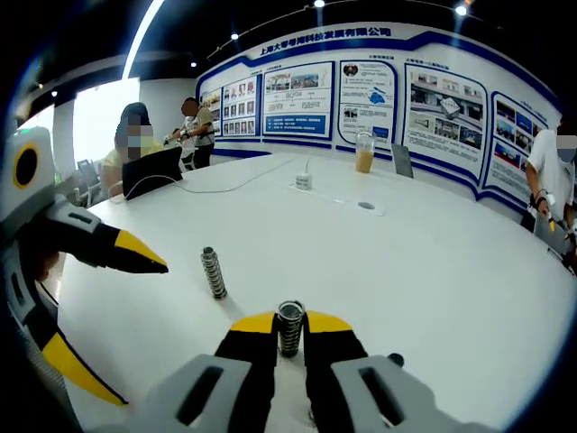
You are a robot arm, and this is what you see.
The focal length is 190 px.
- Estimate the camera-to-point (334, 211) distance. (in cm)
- 37.4 cm
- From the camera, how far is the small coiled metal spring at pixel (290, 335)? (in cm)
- 10.9 cm
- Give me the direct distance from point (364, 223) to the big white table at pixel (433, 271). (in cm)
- 15.8 cm
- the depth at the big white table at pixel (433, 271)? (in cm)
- 20.9 cm
